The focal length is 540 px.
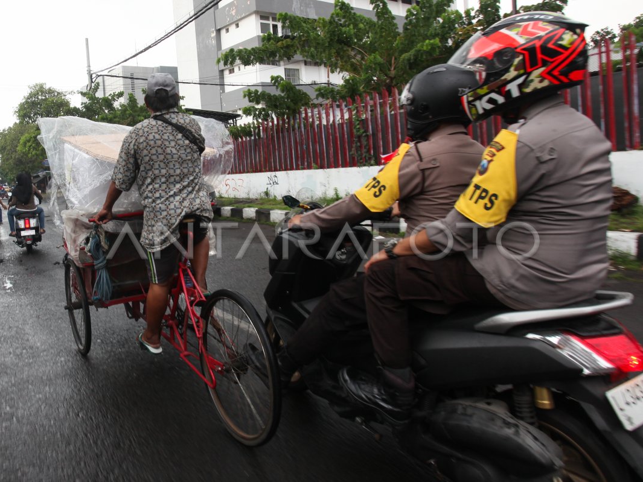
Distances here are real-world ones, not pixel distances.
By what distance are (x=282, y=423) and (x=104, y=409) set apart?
99 cm

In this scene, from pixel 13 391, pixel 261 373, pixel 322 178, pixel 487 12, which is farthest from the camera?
pixel 487 12

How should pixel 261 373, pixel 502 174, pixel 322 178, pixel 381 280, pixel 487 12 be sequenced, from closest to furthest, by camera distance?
pixel 502 174, pixel 381 280, pixel 261 373, pixel 322 178, pixel 487 12

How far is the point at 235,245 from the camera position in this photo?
8.31 meters

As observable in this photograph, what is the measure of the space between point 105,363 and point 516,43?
3083mm

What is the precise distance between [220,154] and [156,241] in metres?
0.96

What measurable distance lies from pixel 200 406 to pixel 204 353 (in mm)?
352

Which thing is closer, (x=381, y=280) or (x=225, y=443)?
(x=381, y=280)

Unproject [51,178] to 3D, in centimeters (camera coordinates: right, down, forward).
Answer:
(-179, -41, 359)

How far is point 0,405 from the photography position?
2.98m

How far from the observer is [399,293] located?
183 centimetres

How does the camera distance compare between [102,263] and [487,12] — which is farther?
[487,12]

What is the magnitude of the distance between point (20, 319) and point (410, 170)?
4.10 metres

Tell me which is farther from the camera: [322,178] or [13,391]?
[322,178]

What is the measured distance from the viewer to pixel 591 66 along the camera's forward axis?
730 centimetres

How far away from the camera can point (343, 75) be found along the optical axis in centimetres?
1451

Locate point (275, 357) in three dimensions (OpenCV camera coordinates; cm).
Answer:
(-19, 48, 223)

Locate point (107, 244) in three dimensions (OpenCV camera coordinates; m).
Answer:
(-1.30, 0.02, 3.29)

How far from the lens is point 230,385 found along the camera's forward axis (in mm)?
2610

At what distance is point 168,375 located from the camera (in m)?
3.30

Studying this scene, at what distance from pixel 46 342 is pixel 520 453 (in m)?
3.60

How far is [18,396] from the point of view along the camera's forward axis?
308 cm

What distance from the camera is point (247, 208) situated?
1173 centimetres
